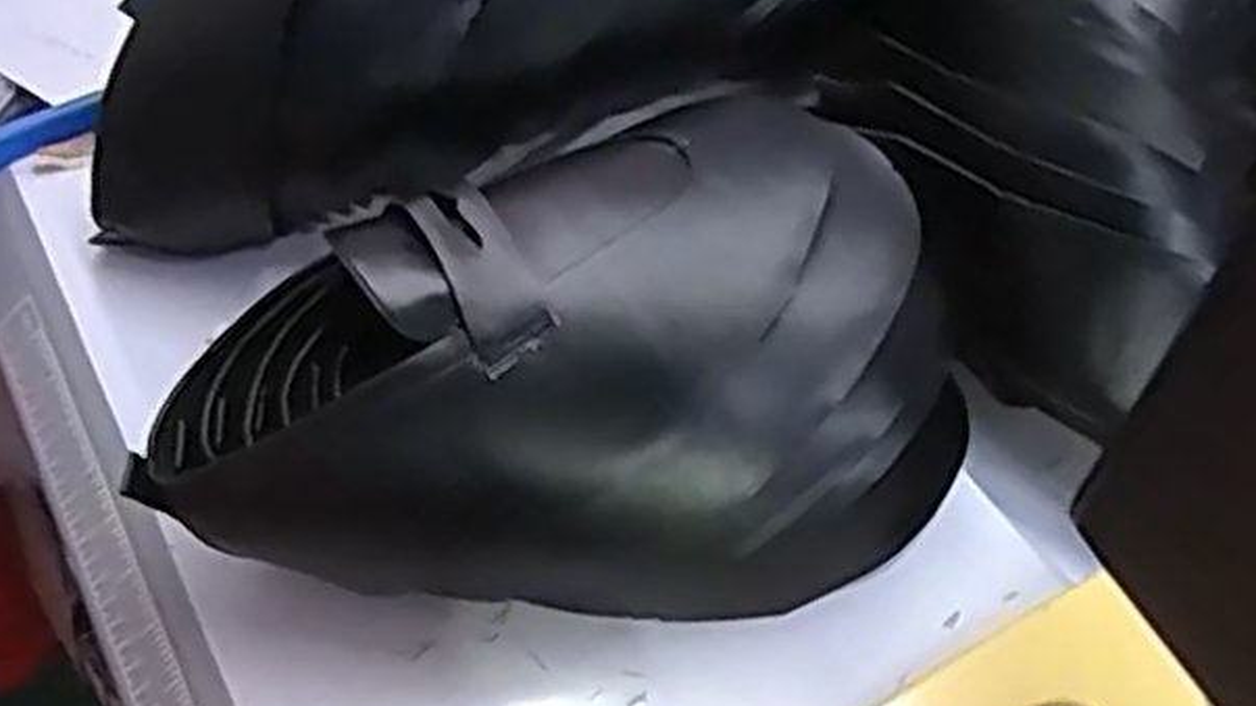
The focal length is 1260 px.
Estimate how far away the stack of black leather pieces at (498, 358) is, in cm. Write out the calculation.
Edges: (128, 494), (922, 222)
Real size ≈ 29.9 cm
Size in pixels = √((922 − 128)² + (494 − 222)²) = 839 px
Depth = focal length × real size ÷ size in pixels = 1260 × 29.9 ÷ 839 = 44.9 cm
